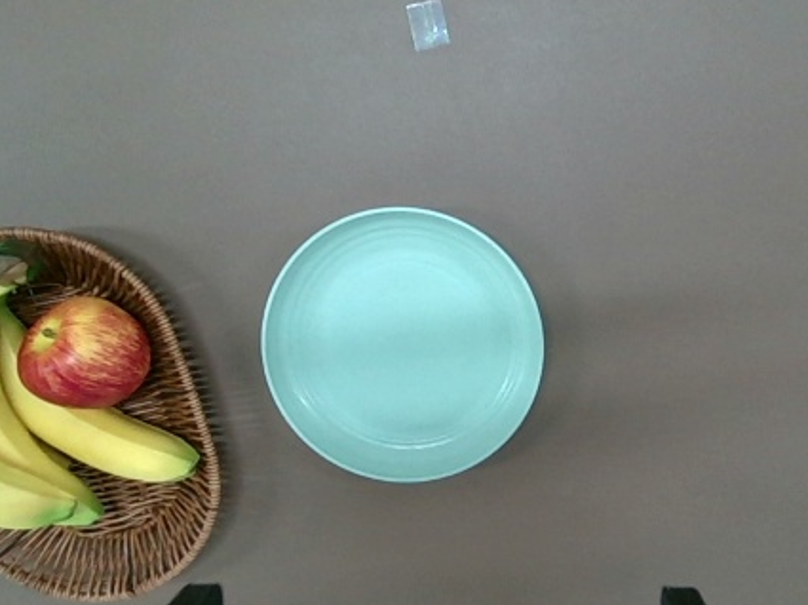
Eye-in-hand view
In the tool frame, what's the up-or-down component of the offset to the pale mint plate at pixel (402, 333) from the tool axis?
a: down 2.2 centimeters
b: up 2.2 centimeters
b
how much left or right till im lined up with the pale mint plate
a: left 5.5 centimeters
b: right 5.5 centimeters
a
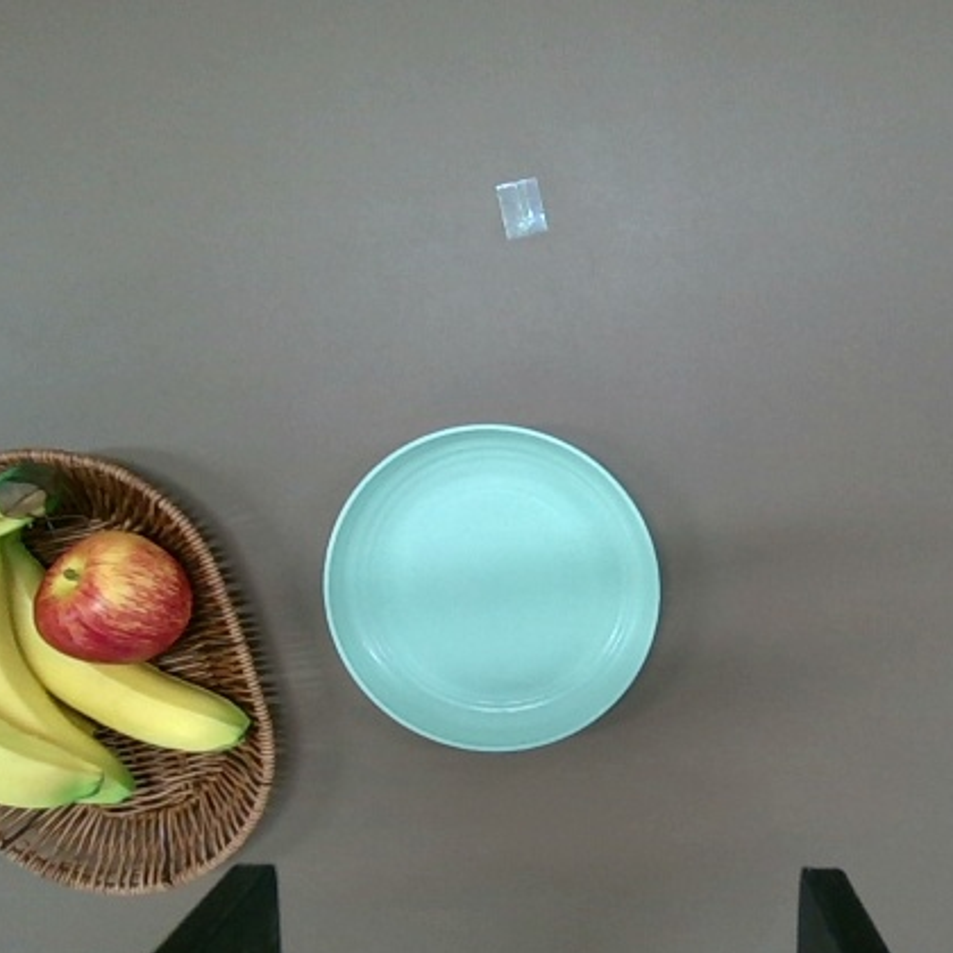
In the tool frame, what's the up-or-down component of the offset to the pale mint plate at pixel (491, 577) from the tool axis?
Up 1.5 centimeters.
how much left or right till im lined up with the pale mint plate
a: right 5.5 centimeters
b: left 5.5 centimeters
b
